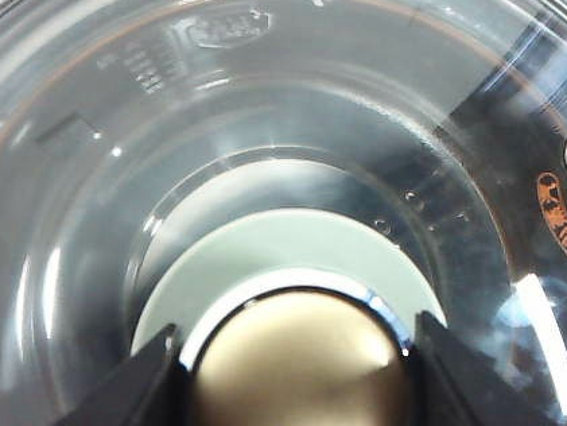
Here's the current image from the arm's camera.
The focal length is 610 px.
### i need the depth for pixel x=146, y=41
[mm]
The depth is 177 mm.

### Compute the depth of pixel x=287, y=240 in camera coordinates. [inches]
I'd estimate 5.2 in.

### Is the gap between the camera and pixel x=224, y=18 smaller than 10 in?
yes

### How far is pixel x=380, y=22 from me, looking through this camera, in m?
It's 0.183 m away.

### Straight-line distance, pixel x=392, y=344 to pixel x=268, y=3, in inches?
It comes to 4.5 in.

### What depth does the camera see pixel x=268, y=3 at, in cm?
Estimated at 18.0 cm.

